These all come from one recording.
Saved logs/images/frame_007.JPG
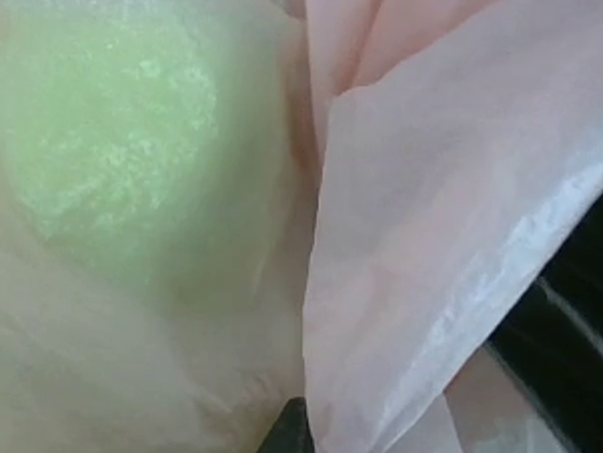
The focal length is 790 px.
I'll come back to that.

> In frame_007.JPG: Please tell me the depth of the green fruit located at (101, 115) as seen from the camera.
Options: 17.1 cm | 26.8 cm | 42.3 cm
17.1 cm
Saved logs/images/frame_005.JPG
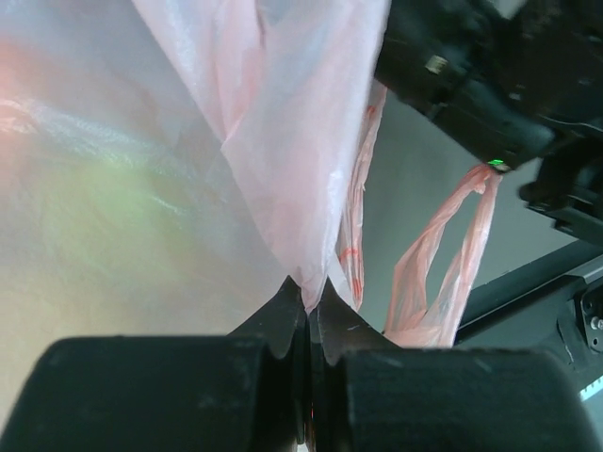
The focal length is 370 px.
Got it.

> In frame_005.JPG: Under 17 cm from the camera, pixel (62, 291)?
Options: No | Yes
No
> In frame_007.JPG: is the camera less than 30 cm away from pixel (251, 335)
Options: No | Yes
Yes
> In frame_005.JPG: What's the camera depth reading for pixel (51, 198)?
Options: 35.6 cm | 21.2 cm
21.2 cm
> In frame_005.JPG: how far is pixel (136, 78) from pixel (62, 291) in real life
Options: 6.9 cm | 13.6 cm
13.6 cm
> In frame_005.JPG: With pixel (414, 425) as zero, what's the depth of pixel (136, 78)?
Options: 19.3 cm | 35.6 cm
19.3 cm
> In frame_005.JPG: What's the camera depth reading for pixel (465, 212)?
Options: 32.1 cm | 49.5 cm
32.1 cm
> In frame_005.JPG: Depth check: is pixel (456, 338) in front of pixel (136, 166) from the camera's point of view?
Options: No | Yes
No
